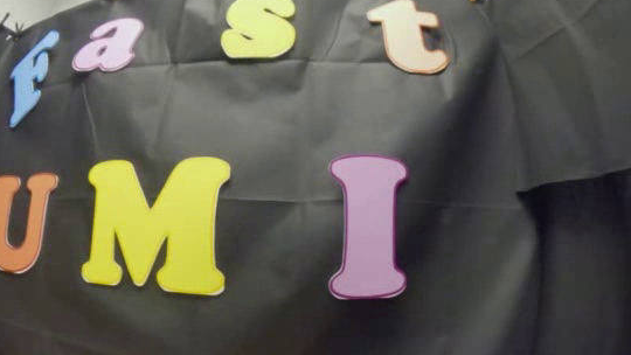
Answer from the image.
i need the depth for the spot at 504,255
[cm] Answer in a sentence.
From the viewpoint of this photo, the spot at 504,255 is 78.0 cm away.
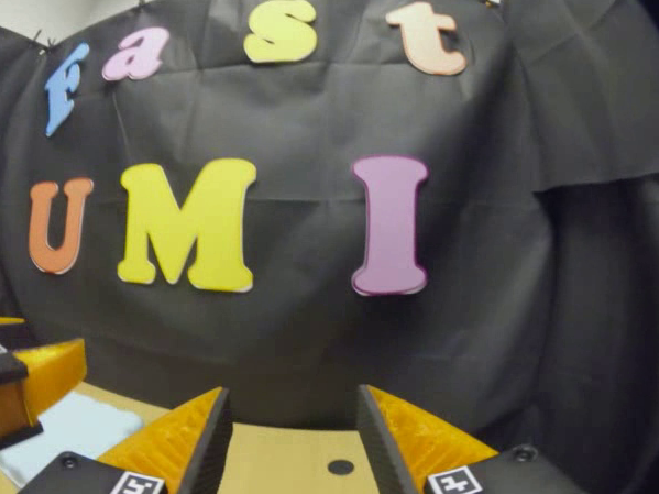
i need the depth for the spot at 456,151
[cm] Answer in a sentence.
From the viewpoint of this photo, the spot at 456,151 is 73.2 cm away.
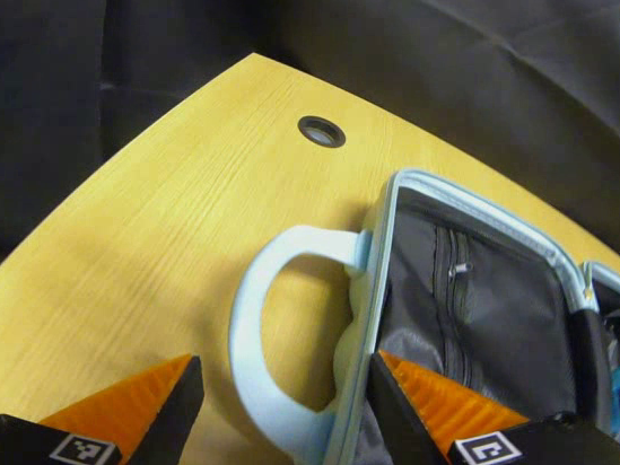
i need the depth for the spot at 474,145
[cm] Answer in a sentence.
From the viewpoint of this photo, the spot at 474,145 is 46.1 cm away.
